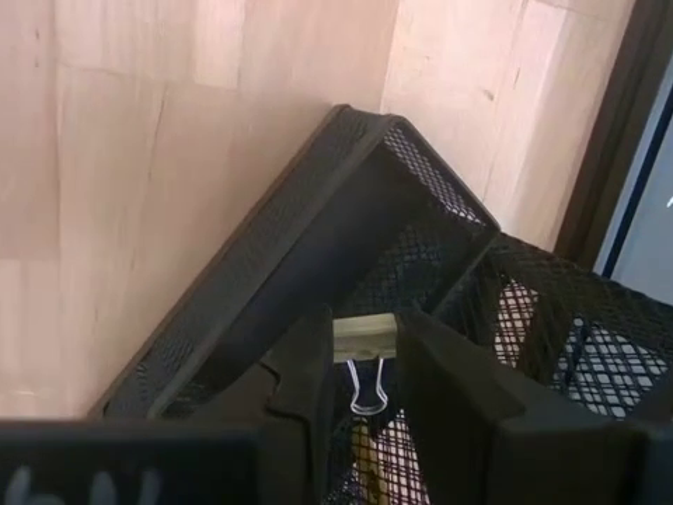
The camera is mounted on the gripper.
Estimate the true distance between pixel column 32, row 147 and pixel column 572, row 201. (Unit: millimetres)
about 200 mm

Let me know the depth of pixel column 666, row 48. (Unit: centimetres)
about 17.1 cm

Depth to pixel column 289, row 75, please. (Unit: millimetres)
about 133 mm

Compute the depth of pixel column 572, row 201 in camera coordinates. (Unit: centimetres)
about 20.0 cm

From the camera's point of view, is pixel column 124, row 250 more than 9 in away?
no

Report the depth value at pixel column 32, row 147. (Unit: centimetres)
about 11.3 cm

